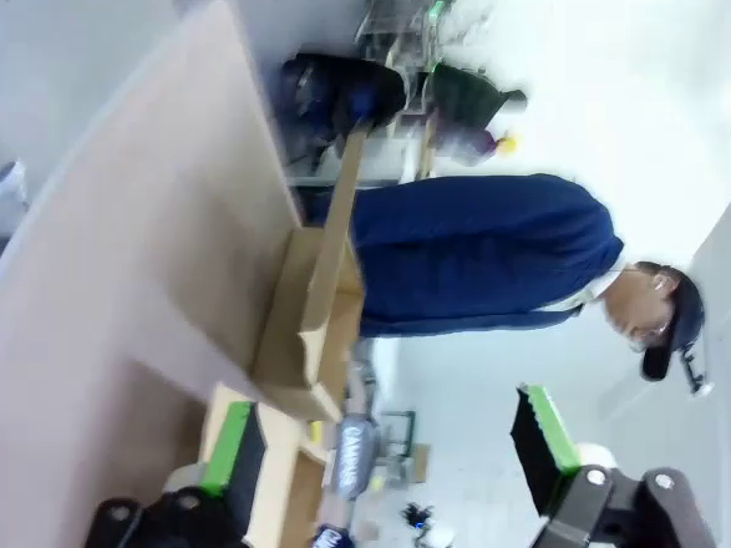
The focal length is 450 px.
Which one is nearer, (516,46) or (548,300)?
(548,300)

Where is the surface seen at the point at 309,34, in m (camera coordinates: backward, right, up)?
(-2.314, -0.317, 1.365)

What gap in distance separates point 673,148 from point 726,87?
0.673 m

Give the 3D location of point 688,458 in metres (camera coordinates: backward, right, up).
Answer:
(-2.332, 2.202, -1.240)

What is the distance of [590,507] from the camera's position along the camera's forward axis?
7.7 cm

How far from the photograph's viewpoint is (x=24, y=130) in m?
0.779

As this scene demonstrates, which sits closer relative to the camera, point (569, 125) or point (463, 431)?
point (569, 125)

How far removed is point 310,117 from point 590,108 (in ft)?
6.488

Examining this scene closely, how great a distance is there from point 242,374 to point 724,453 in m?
2.969

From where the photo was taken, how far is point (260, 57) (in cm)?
186.3

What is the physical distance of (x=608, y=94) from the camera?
268.1 cm

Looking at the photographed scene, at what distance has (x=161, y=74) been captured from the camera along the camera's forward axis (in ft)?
1.044

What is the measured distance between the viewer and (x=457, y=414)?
12.465 ft

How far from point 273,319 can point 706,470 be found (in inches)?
118.52

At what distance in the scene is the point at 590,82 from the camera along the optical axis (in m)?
2.672

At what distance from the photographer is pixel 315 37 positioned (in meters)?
2.407

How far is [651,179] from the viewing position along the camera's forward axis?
117.06 inches

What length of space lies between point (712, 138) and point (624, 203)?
36.76 inches

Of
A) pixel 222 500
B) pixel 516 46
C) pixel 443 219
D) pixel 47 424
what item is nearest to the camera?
pixel 222 500

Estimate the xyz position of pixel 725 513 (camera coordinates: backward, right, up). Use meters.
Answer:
(-1.764, 2.134, -1.394)

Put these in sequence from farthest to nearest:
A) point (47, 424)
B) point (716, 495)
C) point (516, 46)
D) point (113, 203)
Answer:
point (516, 46)
point (716, 495)
point (113, 203)
point (47, 424)

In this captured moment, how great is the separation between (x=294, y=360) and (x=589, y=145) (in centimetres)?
319.7

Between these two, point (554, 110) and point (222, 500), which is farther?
point (554, 110)
